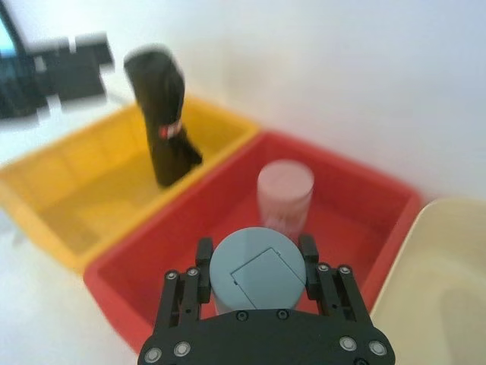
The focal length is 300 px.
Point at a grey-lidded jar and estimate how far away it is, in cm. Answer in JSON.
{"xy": [257, 270], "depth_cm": 14.2}
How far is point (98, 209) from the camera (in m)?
0.351
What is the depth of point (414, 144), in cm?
27.3
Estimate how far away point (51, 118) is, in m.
0.499
